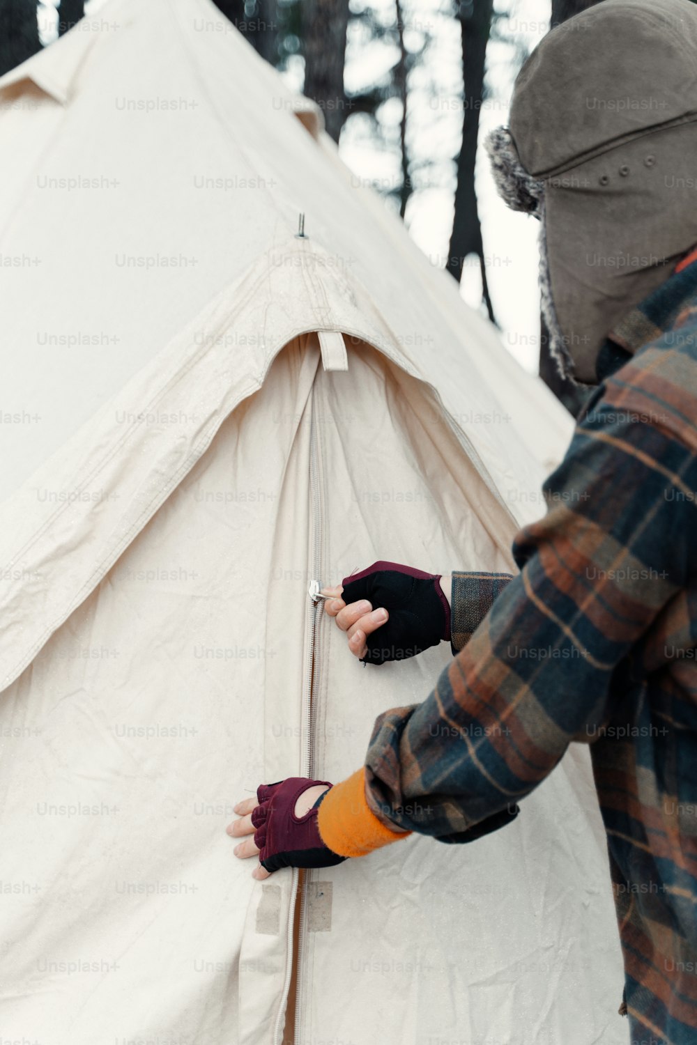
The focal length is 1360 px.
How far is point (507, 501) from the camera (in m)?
1.552
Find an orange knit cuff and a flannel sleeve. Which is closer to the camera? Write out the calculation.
Orange knit cuff: pixel (352, 819), depth ≈ 117.3 cm
Flannel sleeve: pixel (471, 603), depth ≈ 138.5 cm
Depths: 117.3 < 138.5
Closer: orange knit cuff
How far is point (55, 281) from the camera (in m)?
1.634
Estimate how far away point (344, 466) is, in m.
1.533
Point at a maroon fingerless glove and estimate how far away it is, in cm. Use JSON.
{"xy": [403, 609], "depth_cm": 138.9}
